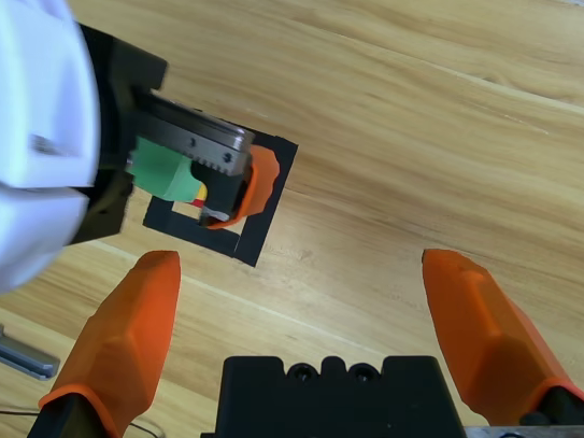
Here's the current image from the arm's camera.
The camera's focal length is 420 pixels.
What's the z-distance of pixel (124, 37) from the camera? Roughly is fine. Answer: Approx. 35 cm
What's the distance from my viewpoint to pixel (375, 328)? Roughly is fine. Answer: Approx. 33 cm
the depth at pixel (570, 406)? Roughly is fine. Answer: Approx. 8 cm
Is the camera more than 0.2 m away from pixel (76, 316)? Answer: Yes
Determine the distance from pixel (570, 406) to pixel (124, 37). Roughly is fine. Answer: Approx. 38 cm
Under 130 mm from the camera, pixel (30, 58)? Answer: Yes
